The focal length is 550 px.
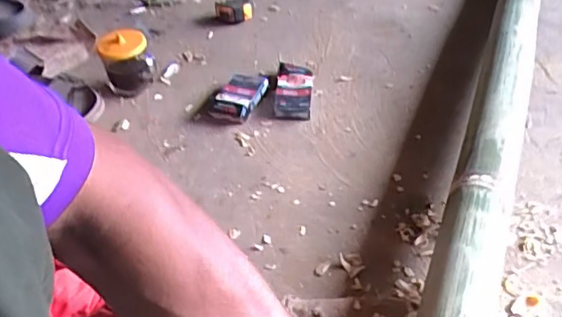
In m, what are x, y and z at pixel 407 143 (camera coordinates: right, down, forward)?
(0.186, -0.022, 0.815)

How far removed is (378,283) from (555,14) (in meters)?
0.668

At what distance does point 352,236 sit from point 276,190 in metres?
0.126

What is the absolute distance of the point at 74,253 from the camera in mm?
301

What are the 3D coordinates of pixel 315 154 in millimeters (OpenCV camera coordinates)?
(51, -5, 802)

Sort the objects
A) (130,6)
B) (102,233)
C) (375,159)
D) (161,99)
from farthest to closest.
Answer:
(130,6)
(161,99)
(375,159)
(102,233)

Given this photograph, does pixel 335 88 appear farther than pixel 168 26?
No

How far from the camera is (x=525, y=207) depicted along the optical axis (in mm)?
713

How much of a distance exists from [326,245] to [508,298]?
0.212m

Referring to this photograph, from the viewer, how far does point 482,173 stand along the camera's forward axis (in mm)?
617

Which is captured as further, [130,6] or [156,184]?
[130,6]

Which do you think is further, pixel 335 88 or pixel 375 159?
pixel 335 88

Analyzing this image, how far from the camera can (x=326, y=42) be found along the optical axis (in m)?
0.988

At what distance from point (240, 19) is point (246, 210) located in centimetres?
43.8

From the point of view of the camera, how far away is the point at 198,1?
3.520 feet

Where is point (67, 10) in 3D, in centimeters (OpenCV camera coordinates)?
(-41.4, -28.8, 107.6)

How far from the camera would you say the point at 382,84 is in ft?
2.939

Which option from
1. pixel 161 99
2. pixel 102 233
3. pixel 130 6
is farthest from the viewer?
pixel 130 6

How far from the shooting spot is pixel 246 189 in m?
0.749

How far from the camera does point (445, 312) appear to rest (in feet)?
1.629

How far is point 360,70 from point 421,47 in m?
0.134

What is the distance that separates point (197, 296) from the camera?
30.3cm

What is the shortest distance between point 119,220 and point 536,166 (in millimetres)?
640
